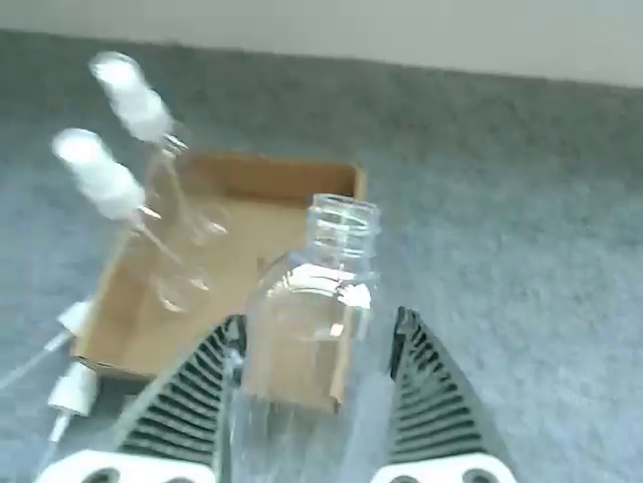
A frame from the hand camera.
depth to the cardboard box at pixel (111, 337) ... 11 inches.
the surface at (481, 182) distance from viewpoint ... 14 inches.
sensor-to-surface at (390, 334) distance ... 5 inches.
